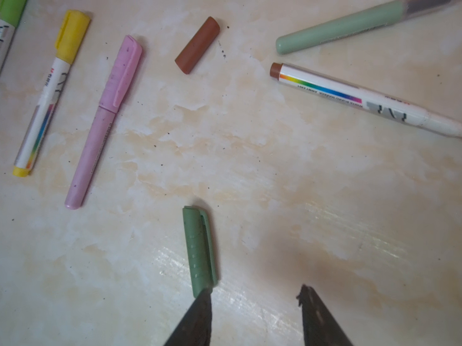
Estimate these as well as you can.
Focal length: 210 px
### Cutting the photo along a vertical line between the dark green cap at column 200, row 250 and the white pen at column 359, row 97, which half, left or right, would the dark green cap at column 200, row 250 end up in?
left

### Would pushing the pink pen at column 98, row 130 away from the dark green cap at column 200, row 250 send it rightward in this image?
no

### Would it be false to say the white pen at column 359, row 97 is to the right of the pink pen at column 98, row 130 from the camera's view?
no

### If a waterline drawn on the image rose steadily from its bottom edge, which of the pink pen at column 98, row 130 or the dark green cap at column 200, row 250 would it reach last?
the pink pen

